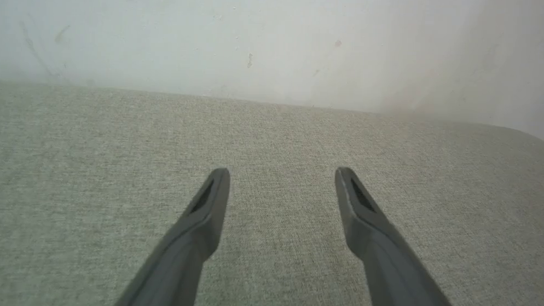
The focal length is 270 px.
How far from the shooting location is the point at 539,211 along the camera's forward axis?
19.9cm

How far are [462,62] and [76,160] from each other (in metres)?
0.55

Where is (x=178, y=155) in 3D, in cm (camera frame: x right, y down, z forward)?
(-6.3, 0.1, 18.9)

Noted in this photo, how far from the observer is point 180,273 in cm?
6.6

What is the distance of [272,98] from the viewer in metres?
0.42

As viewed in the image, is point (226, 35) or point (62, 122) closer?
point (62, 122)

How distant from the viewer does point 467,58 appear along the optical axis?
0.43 metres

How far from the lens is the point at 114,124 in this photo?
0.672 ft

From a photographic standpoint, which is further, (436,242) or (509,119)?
(509,119)

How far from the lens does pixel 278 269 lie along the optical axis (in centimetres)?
13.4

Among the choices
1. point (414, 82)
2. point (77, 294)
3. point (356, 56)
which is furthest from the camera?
point (414, 82)

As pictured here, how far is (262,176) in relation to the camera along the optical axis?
183 millimetres

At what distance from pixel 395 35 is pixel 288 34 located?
0.17 meters

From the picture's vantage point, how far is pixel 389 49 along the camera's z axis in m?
0.40

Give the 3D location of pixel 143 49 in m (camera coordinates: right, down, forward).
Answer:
(-0.161, -0.129, 0.340)

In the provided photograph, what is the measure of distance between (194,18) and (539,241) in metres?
0.39

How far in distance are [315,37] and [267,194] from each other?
0.28m

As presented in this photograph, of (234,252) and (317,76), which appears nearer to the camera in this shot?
(234,252)

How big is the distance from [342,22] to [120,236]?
355mm

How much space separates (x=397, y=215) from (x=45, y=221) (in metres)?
0.19

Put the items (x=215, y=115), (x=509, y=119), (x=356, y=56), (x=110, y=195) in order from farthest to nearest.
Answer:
(x=509, y=119)
(x=356, y=56)
(x=215, y=115)
(x=110, y=195)

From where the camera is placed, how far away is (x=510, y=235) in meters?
0.17

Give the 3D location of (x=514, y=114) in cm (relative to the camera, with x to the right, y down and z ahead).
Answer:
(55.0, -8.7, 56.3)
